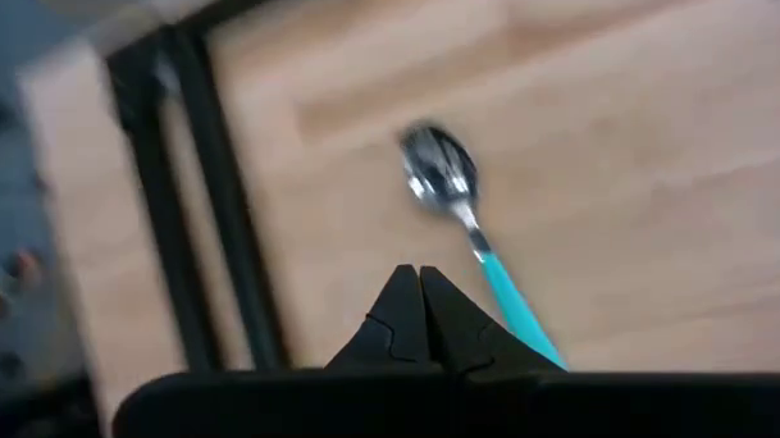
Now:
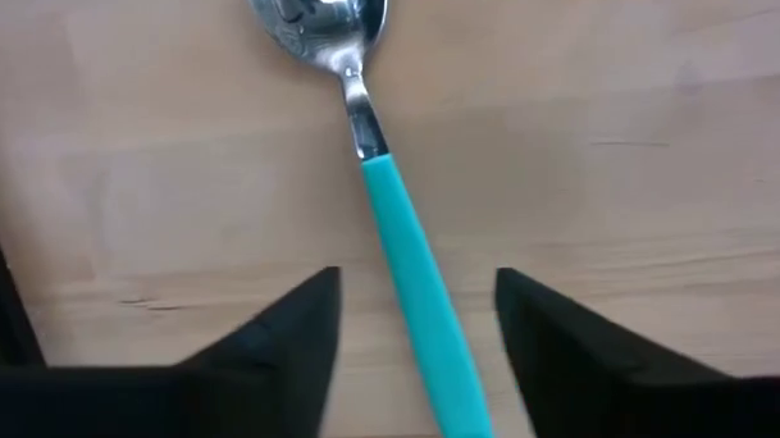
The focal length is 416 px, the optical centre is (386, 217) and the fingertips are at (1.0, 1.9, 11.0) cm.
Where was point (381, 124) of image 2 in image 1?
[488, 241]
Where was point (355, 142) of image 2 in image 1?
[474, 250]
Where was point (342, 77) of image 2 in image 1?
[464, 218]
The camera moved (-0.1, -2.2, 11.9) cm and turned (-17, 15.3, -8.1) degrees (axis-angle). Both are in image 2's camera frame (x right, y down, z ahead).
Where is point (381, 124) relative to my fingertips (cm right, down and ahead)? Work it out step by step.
In image 1: (488, 241)
Lens distortion: small
Corrected for the turn = (488, 241) rotated by (17, -15.3, 8.1) degrees = (380, 123)
Parallax in x = 380 − 381 = -1 px, too small to triangulate
Depth by eye ≈ 13.4 cm
Right of the camera = (x − centre x) × depth / focal length = (381 − 386) × 13.4 / 416 = -0.2 cm
Down from the camera = (y − centre y) × depth / focal length = (124 − 217) × 13.4 / 416 = -3.0 cm
From the fingertips = (right, down, depth) − fingertips = (-0.2, -3.0, 13.4) − (1.0, 1.9, 11.0) = (-1.2, -4.9, 2.4) cm
Between the fingers? no
